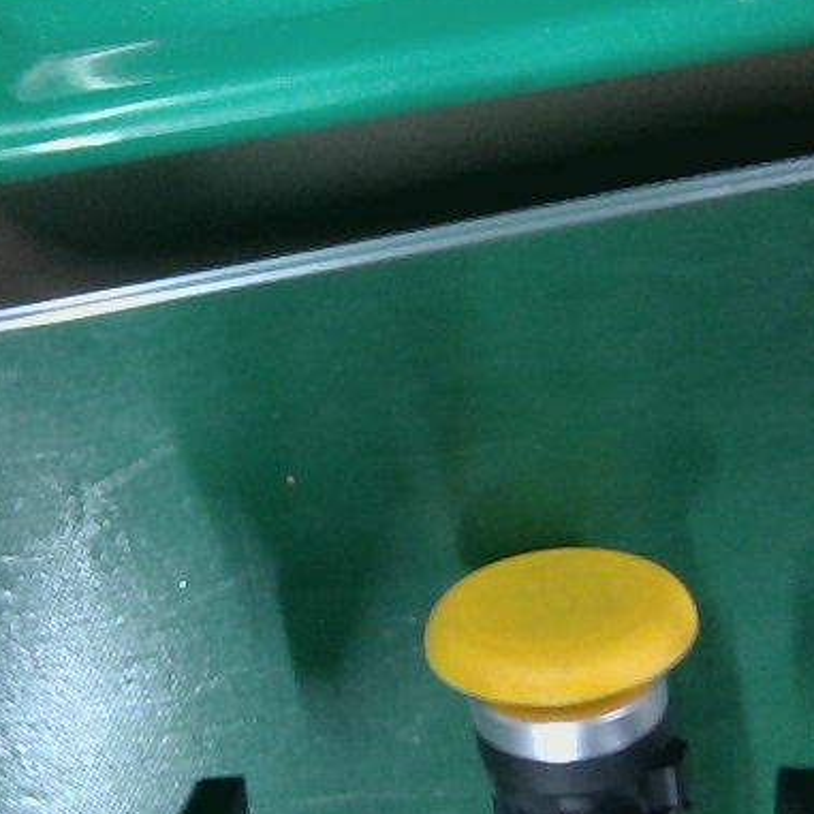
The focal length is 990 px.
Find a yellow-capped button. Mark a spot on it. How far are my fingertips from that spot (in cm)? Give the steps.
Where the fingertips would meet: at (506, 806), depth ≈ 16.0 cm
Yellow-capped button: at (554, 629), depth ≈ 13.8 cm
Ahead = object depth − fingertip depth = 13.8 − 16.0 = -2.2 cm
Right of the fingertips ≈ 0.5 cm
Down from the fingertips ≈ -3.3 cm
Distance = √(ahead² + right² + down²) = √((-2.2)² + 0.5² + (-3.3)²) = 4.0 cm
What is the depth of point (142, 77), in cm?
17.9
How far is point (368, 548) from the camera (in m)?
0.156
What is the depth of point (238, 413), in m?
0.148
